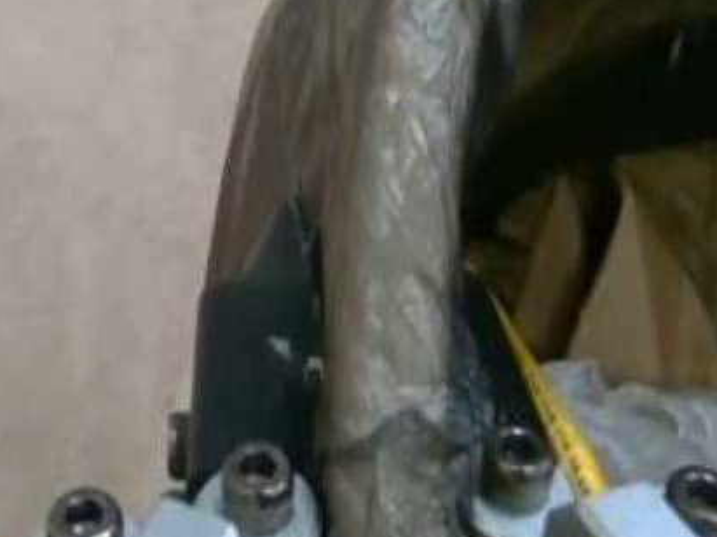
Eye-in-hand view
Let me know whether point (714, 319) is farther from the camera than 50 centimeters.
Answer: nope
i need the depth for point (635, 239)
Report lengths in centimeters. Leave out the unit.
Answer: 28.1
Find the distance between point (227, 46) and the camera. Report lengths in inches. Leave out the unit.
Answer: 31.2
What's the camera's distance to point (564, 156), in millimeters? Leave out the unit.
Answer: 267
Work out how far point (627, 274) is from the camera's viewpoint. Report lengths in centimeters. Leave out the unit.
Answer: 28.2
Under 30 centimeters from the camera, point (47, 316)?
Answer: nope
